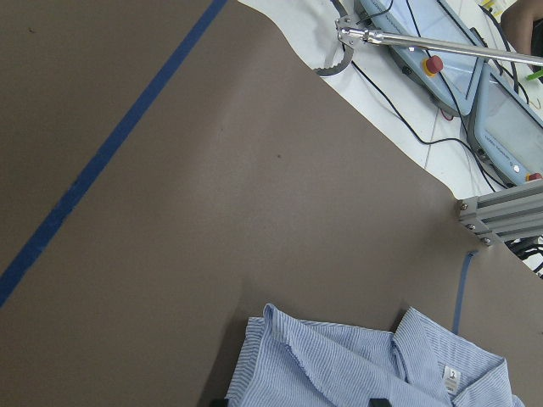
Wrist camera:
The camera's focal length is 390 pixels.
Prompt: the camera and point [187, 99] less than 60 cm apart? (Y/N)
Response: Y

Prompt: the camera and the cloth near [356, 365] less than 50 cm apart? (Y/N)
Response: Y

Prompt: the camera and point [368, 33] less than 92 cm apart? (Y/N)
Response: Y

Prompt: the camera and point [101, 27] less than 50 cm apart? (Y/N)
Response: Y

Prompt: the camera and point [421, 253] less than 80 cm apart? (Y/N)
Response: Y

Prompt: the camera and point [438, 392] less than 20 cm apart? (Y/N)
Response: N

